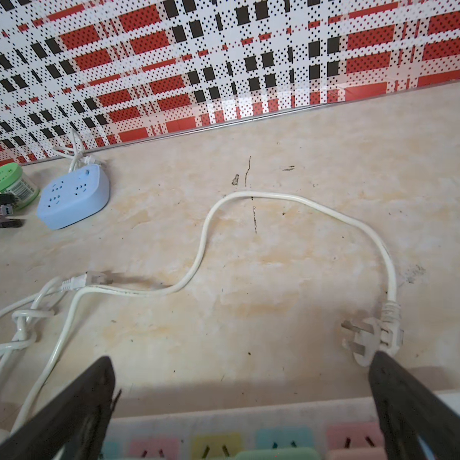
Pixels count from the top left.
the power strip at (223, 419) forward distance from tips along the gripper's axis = 3 cm.
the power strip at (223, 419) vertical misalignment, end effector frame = Down: 9 cm.
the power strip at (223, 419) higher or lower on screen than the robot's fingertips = Lower.
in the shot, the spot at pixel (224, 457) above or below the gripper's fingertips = Below.
